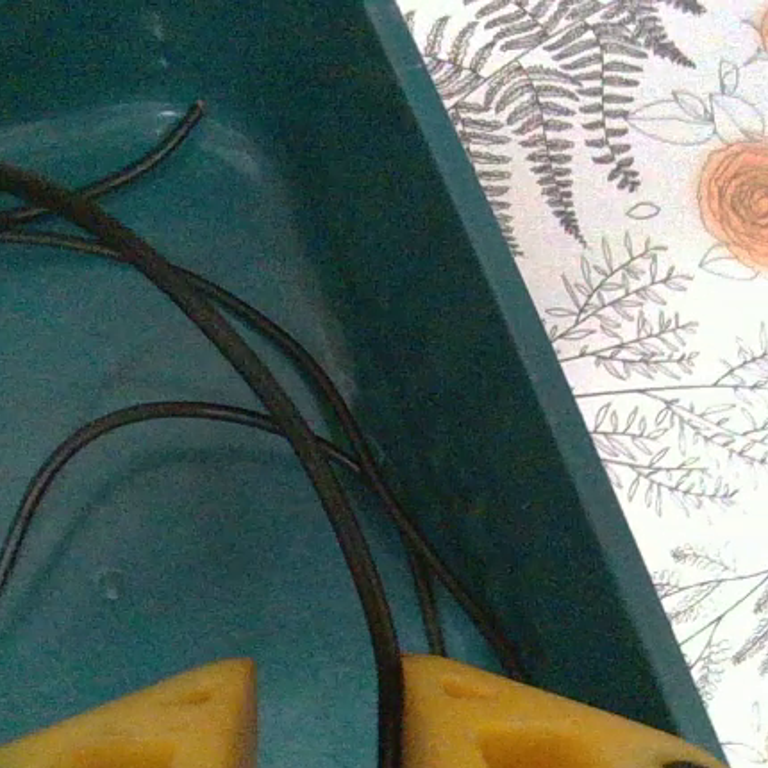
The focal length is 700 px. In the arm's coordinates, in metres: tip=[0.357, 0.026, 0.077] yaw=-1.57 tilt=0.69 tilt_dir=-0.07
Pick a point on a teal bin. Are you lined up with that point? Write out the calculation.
Teal bin: at (320, 195)
Spot straight below the gripper: (310, 659)
Gap right in the image ≈ 0.004 m
Gap up in the image ≈ 0.105 m
Image right, in the arm's axes = (cos(yaw), sin(yaw)) = (cos(-1.57), sin(-1.57)) = (0.001, -1.000)
Image up, in the arm's axes = (-sin(yaw), cos(yaw)) = (1.000, 0.001)
Move = gap right * image right + gap up * image up = 0.004 * (0.001, -1.000) + 0.105 * (1.000, 0.001) = (0.105, -0.004) m
Goal = tip + move = (0.357, 0.026) + (0.105, -0.004) = (0.462, 0.022) m
Length of the move = sqrt(0.105^2 + (-0.004)^2) = 0.105 m
Lined up (within 0.02 m)? 0.105 >= 0.02, so no
